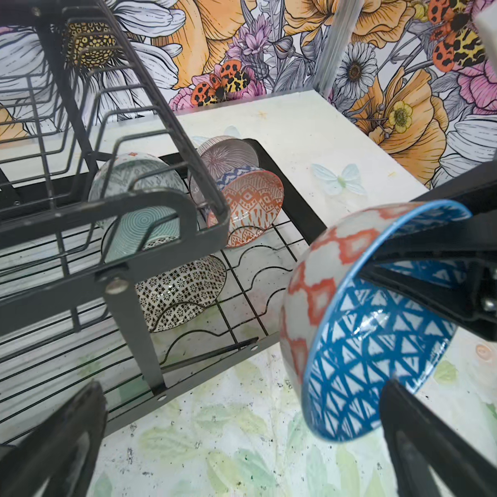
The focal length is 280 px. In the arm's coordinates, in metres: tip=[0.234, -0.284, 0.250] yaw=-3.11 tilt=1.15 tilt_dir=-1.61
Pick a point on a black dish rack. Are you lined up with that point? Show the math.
Black dish rack: at (31, 292)
Spot straight below the gripper: (206, 452)
Gap right in the picture ≈ -0.072 m
Gap up in the picture ≈ 0.027 m
Picture right, in the arm's axes = (cos(yaw), sin(yaw)) = (cos(-3.11), sin(-3.11)) = (-1.000, -0.032)
Picture up, in the arm's axes = (-sin(yaw), cos(yaw)) = (0.032, -1.000)
Move = gap right × picture right + gap up × picture up = -0.072 × (-1.000, -0.032) + 0.027 × (0.032, -1.000) = (0.073, -0.025) m
Goal = tip + move = (0.234, -0.284) + (0.073, -0.025) = (0.307, -0.309) m
Length of the move = √(0.073² + (-0.025)²) = 0.077 m
Lined up (within 0.02 m)? 0.077 ≥ 0.02, so no
